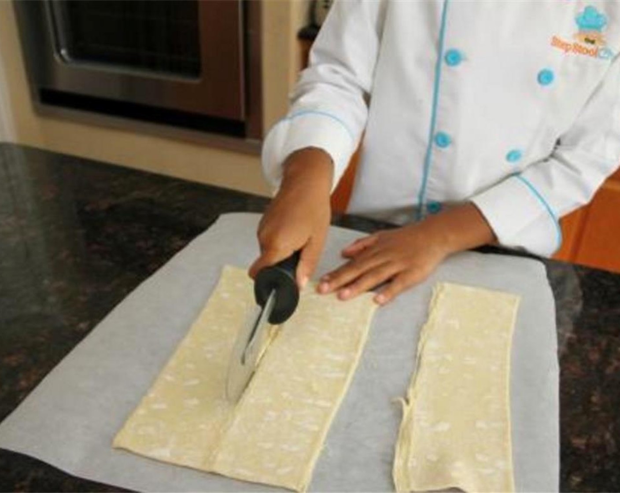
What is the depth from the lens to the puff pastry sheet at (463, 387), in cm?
48.1
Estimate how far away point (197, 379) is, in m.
0.478
